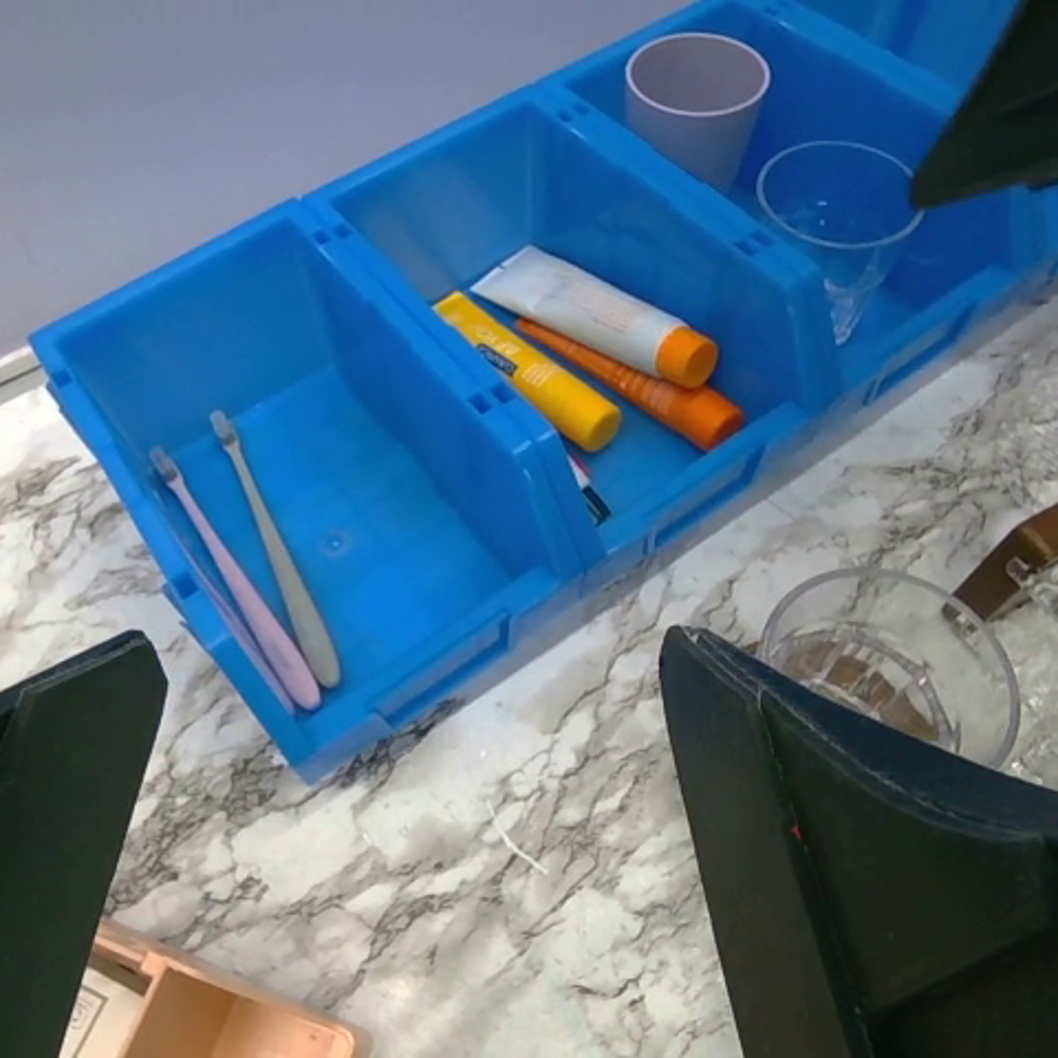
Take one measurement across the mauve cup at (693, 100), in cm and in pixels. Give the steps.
Real size ≈ 7.8 cm
Opposite edges: (627, 76), (753, 123)
Apparent size = √((753 - 627)² + (123 - 76)²) = 134 px
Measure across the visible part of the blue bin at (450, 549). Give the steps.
Real size ≈ 25.2 cm
Opposite edges: (498, 101), (727, 503)
Apparent size = √((727 - 498)² + (503 - 101)²) = 463 px
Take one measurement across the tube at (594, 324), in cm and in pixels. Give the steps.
Real size ≈ 3.5 cm
Opposite edges: (585, 345), (612, 287)
Apparent size = √((612 - 585)² + (345 - 287)²) = 64 px
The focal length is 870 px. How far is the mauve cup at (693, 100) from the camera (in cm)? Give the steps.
Distance = focal length · real size / apparent size = 870 · 7.8 / 134 = 50.6 cm
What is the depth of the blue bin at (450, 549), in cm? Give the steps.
Distance = focal length · real size / apparent size = 870 · 25.2 / 463 = 47.4 cm
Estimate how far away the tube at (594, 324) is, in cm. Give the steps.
Distance = focal length · real size / apparent size = 870 · 3.5 / 64 = 47.6 cm
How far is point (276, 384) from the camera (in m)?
0.51
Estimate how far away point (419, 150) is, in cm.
45.9
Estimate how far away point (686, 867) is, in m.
0.37
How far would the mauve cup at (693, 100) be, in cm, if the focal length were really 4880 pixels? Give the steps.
Distance = focal length · real size / apparent size = 4880 · 7.8 / 134 = 284.1 cm
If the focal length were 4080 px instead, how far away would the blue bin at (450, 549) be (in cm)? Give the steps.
Distance = focal length · real size / apparent size = 4080 · 25.2 / 463 = 222.1 cm
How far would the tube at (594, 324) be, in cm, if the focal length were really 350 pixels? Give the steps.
Distance = focal length · real size / apparent size = 350 · 3.5 / 64 = 19.1 cm
